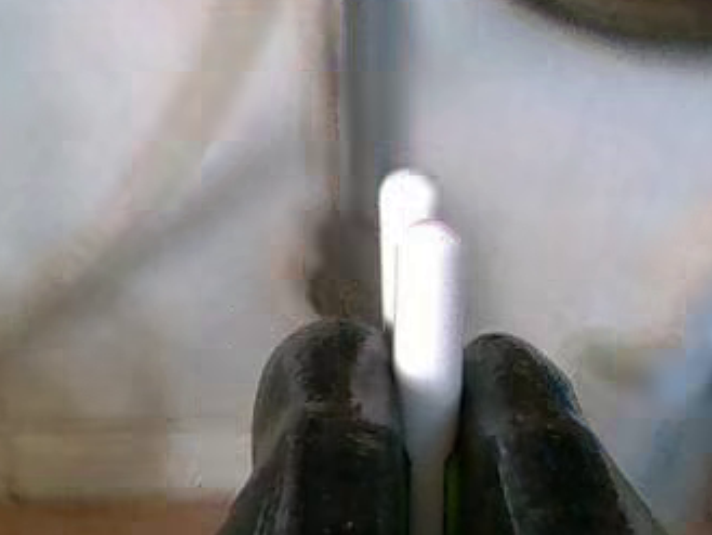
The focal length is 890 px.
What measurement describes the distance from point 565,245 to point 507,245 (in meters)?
0.03

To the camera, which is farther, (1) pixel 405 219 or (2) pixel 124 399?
(2) pixel 124 399

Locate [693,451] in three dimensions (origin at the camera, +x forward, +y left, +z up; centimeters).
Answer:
(37.9, -14.8, -8.1)

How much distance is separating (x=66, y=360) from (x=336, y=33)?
0.20 m

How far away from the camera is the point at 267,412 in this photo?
8.4 cm

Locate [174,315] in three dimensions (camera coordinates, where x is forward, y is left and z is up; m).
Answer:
(0.403, 0.084, -0.022)

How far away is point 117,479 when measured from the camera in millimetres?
427

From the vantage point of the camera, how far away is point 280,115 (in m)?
0.38

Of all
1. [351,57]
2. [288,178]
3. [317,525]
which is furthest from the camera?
[288,178]

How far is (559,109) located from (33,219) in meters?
0.24

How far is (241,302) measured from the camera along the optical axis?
40.4cm

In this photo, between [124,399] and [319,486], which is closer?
[319,486]

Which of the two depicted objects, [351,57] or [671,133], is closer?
[351,57]

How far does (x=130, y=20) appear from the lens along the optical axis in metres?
0.36

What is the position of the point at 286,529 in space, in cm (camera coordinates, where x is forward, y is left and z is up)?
(6.3, 0.5, -1.9)

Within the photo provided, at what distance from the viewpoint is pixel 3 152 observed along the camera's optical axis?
37.4cm

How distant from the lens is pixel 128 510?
41.9 centimetres

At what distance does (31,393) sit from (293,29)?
20.7cm

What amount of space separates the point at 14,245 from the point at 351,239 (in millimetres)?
152

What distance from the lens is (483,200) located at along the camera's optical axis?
0.40m

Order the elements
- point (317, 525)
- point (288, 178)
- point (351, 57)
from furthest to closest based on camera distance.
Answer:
point (288, 178) > point (351, 57) > point (317, 525)

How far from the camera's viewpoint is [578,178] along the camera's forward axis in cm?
40.3

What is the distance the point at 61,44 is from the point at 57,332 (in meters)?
0.13
